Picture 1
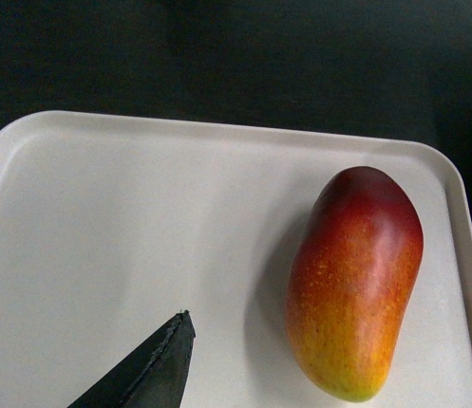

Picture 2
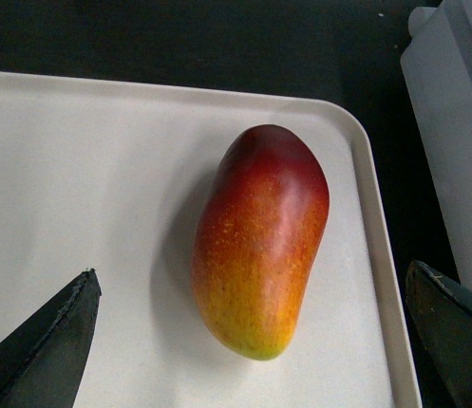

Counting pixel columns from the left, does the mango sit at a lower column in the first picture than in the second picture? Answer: No.
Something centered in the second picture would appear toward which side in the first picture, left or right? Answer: Right.
